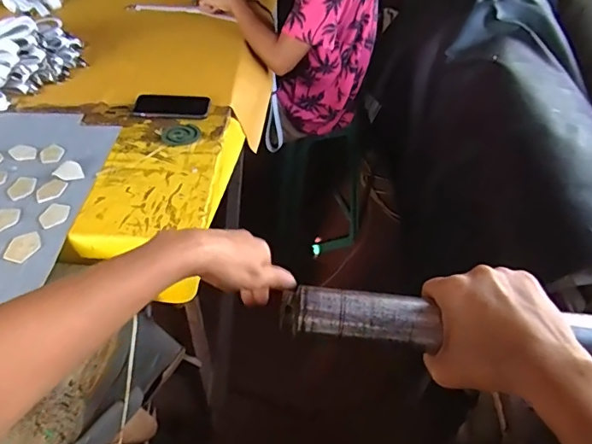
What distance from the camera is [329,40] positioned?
4.022 ft

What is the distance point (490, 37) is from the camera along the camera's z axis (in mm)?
1326

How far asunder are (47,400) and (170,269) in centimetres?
31.6

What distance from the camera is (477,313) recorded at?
314mm

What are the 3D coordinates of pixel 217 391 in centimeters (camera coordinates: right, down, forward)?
(-19.7, 42.5, 119.4)

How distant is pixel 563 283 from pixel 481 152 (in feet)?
1.42

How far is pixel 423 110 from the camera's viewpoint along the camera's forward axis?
1.39 meters

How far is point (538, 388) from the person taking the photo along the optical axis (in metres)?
0.28

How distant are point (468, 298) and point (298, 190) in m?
1.35

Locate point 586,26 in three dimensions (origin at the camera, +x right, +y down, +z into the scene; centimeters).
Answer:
(103.4, -69.8, 169.3)

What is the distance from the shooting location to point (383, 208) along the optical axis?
6.349 ft

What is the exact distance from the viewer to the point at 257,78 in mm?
1224

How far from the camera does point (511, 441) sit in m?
0.58

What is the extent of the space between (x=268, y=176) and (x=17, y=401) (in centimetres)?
131.2

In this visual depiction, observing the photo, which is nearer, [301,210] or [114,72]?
[114,72]

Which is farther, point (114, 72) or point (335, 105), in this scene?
point (335, 105)

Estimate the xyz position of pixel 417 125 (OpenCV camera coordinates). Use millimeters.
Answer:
(355, -284, 1391)

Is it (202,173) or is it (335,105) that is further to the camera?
(335,105)

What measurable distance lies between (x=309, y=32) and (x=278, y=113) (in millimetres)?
315

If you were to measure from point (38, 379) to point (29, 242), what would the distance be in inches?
18.34

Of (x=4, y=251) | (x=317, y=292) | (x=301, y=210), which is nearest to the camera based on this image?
(x=317, y=292)

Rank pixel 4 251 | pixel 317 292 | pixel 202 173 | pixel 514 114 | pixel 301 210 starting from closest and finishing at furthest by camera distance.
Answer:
pixel 317 292
pixel 4 251
pixel 202 173
pixel 514 114
pixel 301 210

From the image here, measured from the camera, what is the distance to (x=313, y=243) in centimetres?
184.3
